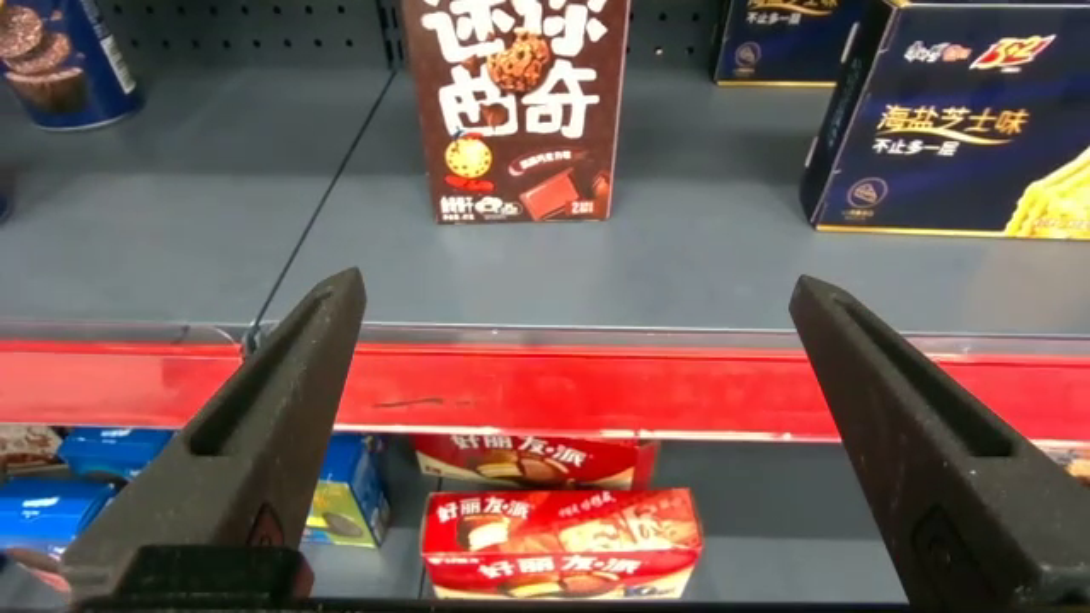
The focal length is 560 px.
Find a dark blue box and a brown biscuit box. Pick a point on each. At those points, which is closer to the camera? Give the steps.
Dark blue box: pixel (51, 508), depth ≈ 48.5 cm
Brown biscuit box: pixel (516, 58), depth ≈ 23.2 cm
Depths: 23.2 < 48.5
Closer to the camera: brown biscuit box
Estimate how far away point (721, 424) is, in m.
0.242
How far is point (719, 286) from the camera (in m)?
0.255
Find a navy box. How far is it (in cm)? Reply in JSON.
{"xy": [951, 147], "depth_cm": 25.0}
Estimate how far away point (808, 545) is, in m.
0.591
